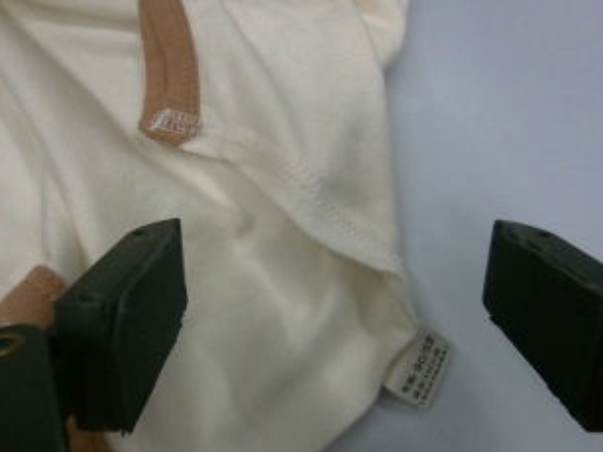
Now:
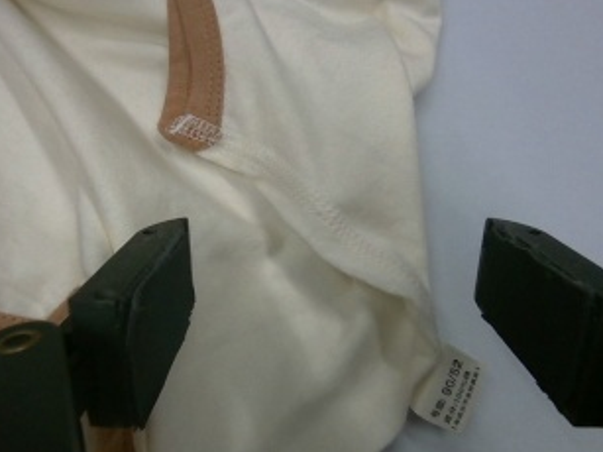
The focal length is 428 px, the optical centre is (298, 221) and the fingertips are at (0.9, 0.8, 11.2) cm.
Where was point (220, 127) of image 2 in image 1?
[199, 117]
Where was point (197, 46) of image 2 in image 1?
[168, 39]
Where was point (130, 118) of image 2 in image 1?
[99, 104]
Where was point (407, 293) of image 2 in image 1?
[394, 270]
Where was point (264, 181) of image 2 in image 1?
[246, 163]
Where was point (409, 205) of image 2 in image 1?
[383, 183]
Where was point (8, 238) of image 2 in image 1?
out of view
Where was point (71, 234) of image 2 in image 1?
[38, 218]
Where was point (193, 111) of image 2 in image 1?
[171, 104]
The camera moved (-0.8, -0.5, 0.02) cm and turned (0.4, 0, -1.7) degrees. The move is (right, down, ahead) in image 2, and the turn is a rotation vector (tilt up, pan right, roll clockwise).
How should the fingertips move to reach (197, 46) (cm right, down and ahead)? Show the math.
Same point in image 1: (168, 39)
Lens distortion: small
Corrected for the turn = (168, 39) rotated by (-0.4, 0, 1.7) degrees = (174, 39)
Disparity in x = 174 − 197 = -23 px
Pixels from centre = 174 − 298 = -124 px
Depth = (focal length × move right − pixels from centre × move ahead) ÷ disparity = (428 × (-0.8) − (-124) × 0.02) ÷ (-23) = (-342.4 − (-2.48)) ÷ (-23) = -339.92 ÷ (-23) = 14.8 cm
Right of the camera = (x − centre x) × depth ÷ focal length = (197 − 298) × 14.8 ÷ 428 = -3.5 cm
Down from the camera = (y − centre y) × depth ÷ focal length = (46 − 221) × 14.8 ÷ 428 = -6.1 cm
From the fingertips = (right, down, depth) − fingertips = (-3.5, -6.1, 14.8) − (0.9, 0.8, 11.2) = (-4.4, -6.9, 3.6) cm
Between the fingers? no
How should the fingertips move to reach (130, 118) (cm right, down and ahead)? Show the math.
Same point in image 1: (99, 104)
Lens distortion: small
Corrected for the turn = (99, 104) rotated by (-0.4, 0, 1.7) degrees = (103, 101)
Disparity in x = 103 − 130 = -27 px
Pixels from centre = 103 − 298 = -195 px
Depth = (focal length × move right − pixels from centre × move ahead) ÷ disparity = (428 × (-0.8) − (-195) × 0.02) ÷ (-27) = (-342.4 − (-3.9)) ÷ (-27) = -338.5 ÷ (-27) = 12.5 cm
Right of the camera = (x − centre x) × depth ÷ focal length = (130 − 298) × 12.5 ÷ 428 = -4.9 cm
Down from the camera = (y − centre y) × depth ÷ focal length = (118 − 221) × 12.5 ÷ 428 = -3.0 cm
From the fingertips = (right, down, depth) − fingertips = (-4.9, -3.0, 12.5) − (0.9, 0.8, 11.2) = (-5.8, -3.8, 1.3) cm
Between the fingers? no
